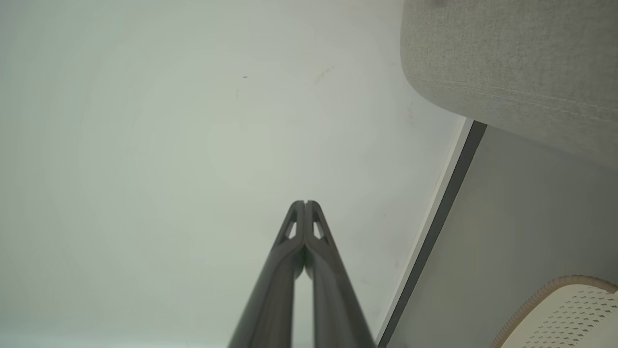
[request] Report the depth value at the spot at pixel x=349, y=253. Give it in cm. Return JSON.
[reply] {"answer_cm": 72.8}
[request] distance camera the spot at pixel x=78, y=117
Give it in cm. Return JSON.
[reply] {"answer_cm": 51.3}
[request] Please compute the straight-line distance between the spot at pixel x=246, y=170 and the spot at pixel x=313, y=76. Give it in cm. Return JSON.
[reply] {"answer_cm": 27.4}
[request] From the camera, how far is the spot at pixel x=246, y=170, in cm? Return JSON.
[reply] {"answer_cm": 60.4}
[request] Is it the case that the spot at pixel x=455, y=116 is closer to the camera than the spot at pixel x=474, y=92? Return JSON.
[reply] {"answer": false}
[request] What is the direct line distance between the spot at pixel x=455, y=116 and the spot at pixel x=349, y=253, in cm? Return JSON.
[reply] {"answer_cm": 46.3}
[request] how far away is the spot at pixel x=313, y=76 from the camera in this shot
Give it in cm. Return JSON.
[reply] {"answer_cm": 52.0}
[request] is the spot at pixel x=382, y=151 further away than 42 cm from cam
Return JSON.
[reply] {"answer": true}
